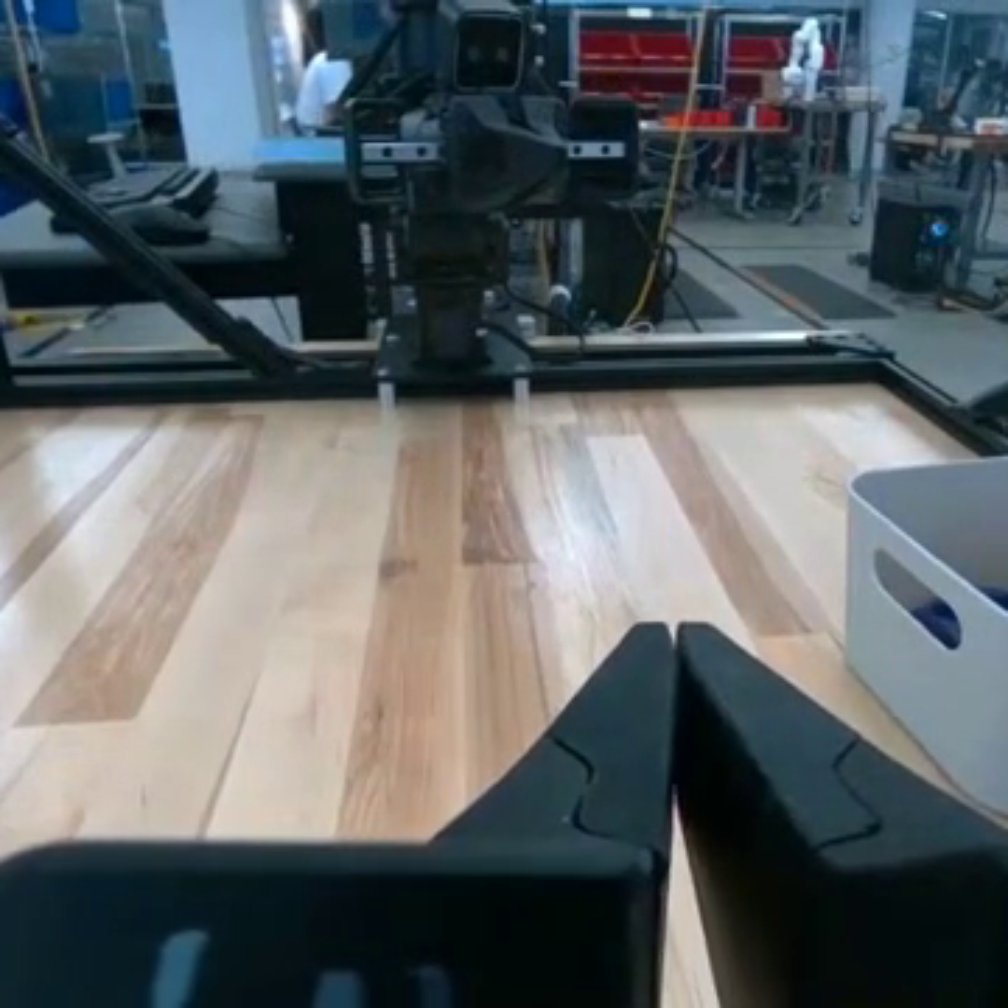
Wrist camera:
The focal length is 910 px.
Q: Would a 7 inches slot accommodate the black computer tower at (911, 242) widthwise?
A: nope
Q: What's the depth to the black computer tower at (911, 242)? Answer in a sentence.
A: The camera is 180.1 inches from the black computer tower at (911, 242).
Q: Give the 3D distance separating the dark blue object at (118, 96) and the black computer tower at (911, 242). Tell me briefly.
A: Looks like 153.5 inches.
